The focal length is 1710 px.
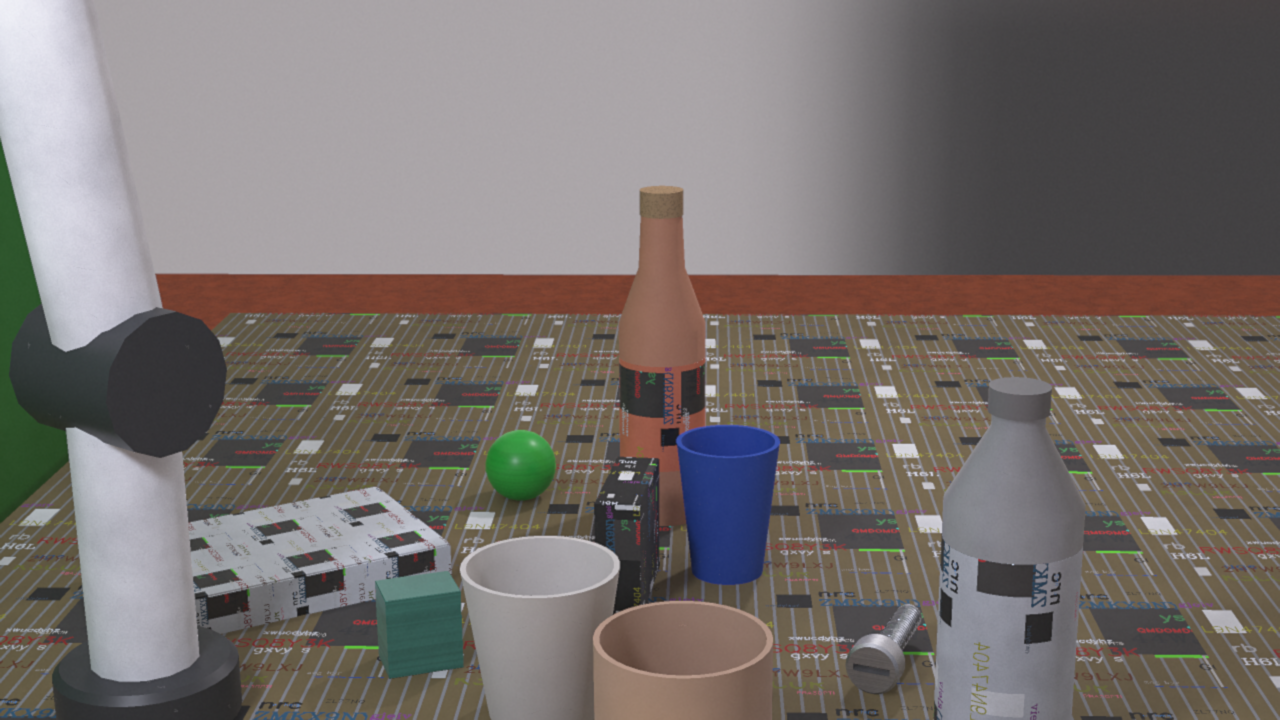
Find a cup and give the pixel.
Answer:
(727, 499)

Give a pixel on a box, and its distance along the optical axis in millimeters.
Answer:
(631, 526), 1022 millimeters

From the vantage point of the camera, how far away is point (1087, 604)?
1058mm

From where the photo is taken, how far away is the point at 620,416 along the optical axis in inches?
46.91

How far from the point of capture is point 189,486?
1.274 m

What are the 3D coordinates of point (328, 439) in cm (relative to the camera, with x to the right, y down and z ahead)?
(-25.1, 6.4, 137.7)

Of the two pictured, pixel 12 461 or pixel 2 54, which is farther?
pixel 12 461

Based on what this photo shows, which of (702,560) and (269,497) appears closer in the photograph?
(702,560)

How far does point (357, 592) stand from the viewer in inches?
41.98

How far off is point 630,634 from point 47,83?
15.07 inches

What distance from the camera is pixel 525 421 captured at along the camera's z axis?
1419mm

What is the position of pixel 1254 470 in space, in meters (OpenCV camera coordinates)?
(0.463, 0.083, 1.290)

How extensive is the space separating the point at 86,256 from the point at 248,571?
0.294 metres

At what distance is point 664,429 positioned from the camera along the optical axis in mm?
1170

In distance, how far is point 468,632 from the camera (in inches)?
40.37

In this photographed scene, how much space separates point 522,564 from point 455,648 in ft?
0.237

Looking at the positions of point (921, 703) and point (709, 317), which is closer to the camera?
point (921, 703)

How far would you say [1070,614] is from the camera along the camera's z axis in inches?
33.03

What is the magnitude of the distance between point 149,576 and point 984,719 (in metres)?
0.428
